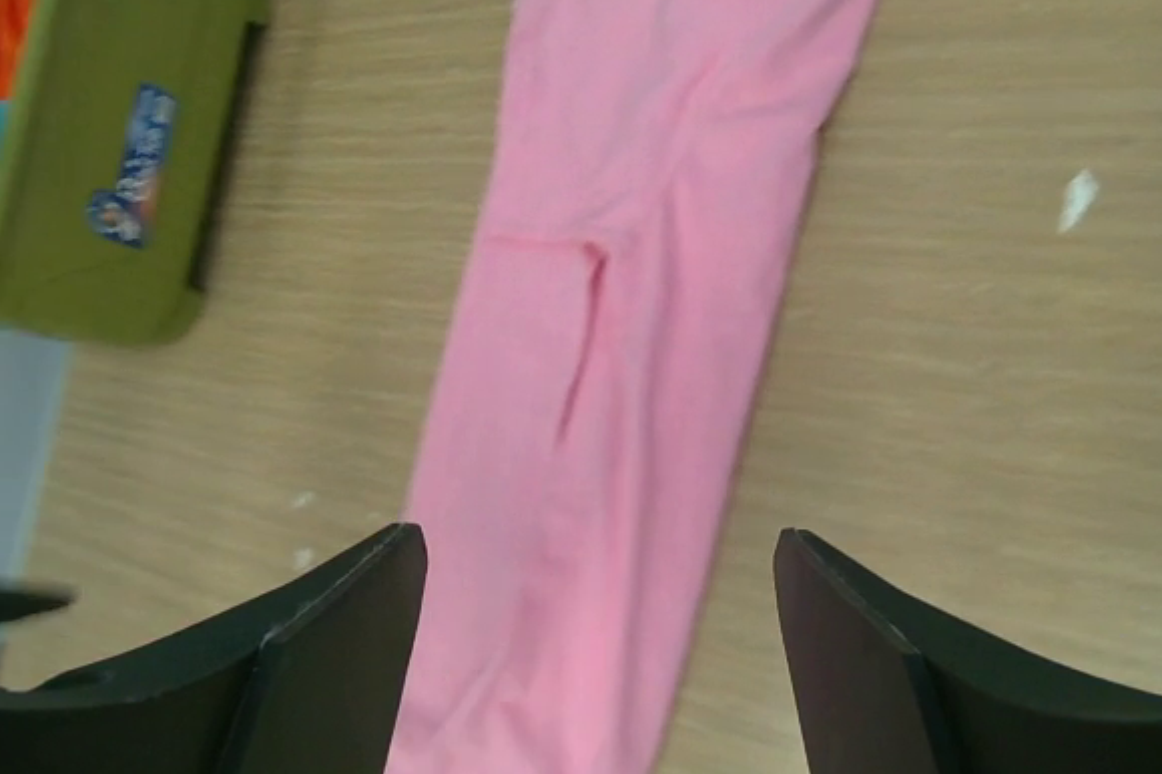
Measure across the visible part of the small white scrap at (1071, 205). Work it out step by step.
Actual span ~ 3.0 cm
Opposite edges: (1057, 226), (1093, 175)
Span in the image = sqrt((1093 - 1057)**2 + (226 - 175)**2) = 62 px
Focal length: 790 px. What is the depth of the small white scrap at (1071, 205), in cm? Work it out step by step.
Depth = focal length * actual span / span in the image = 790 * 3.0 / 62 = 38.2 cm
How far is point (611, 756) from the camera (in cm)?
45.6
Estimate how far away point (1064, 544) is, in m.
0.373
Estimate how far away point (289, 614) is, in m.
0.095
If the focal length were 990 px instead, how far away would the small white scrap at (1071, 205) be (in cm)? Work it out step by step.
Depth = focal length * actual span / span in the image = 990 * 3.0 / 62 = 47.9 cm
